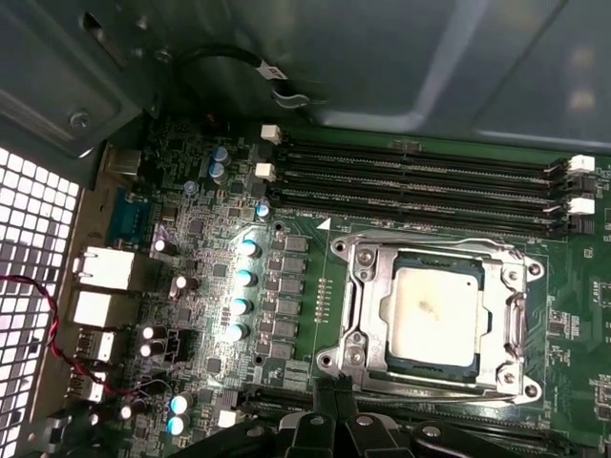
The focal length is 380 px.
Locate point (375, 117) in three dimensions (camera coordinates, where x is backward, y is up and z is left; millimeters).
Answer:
(-196, 61, -37)

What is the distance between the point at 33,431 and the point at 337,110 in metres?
0.20

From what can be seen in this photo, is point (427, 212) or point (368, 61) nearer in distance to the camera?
point (368, 61)

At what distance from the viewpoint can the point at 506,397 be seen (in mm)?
169

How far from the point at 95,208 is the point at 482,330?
18.7 centimetres

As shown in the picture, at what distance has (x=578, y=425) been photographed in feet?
0.55

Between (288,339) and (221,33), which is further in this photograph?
(288,339)

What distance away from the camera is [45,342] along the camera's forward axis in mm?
155

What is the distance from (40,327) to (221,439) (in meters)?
0.10

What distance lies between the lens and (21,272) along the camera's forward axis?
0.458 ft

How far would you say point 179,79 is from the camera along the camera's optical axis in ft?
0.53

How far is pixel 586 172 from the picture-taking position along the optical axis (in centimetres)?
17.4

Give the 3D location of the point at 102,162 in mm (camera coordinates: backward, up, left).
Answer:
(-175, 34, 94)

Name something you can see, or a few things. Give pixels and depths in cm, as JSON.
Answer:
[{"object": "cover", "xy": [368, 306], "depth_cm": 17.8}, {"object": "cpu", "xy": [437, 310], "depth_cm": 17.3}]

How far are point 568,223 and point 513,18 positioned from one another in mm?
100

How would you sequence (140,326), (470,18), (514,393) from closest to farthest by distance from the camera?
(470,18), (514,393), (140,326)

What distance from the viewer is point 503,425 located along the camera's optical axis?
0.17m

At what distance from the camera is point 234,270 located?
0.627 feet
